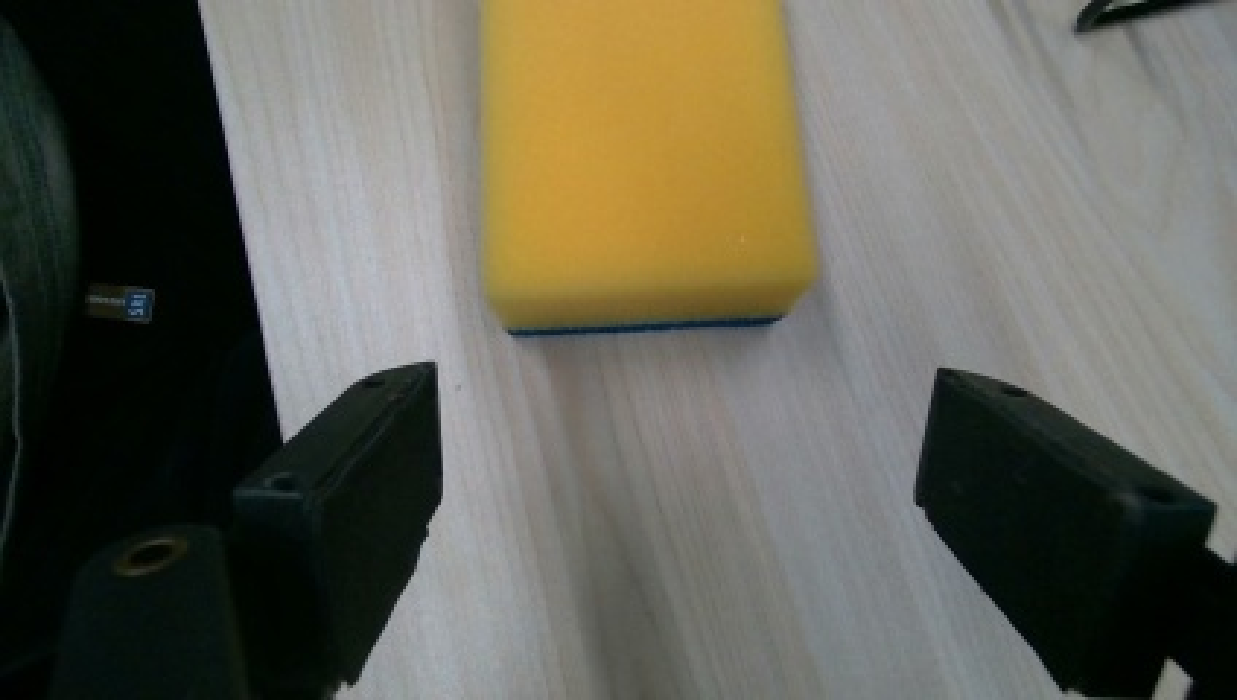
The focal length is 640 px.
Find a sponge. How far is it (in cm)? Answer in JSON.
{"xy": [646, 161], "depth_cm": 13.5}
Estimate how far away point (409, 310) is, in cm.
16.2
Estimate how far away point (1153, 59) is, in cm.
18.2
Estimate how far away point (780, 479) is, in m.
0.155
